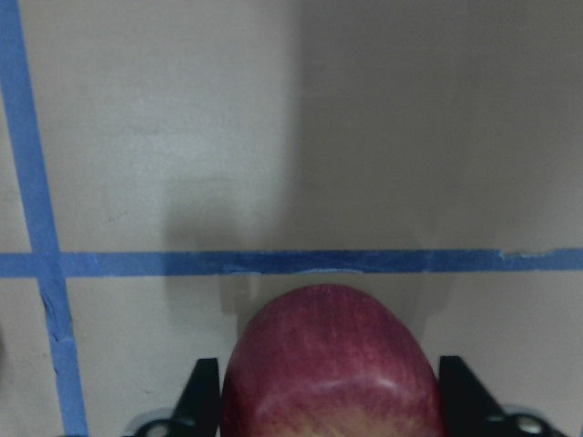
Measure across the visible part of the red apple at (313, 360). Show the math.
Actual size ~ 6.6 cm
Endpoints: (230, 360), (426, 360)
Size in pixels = 426 - 230 = 196 px
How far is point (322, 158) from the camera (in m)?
0.153
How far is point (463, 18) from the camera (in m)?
0.142
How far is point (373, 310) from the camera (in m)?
0.150
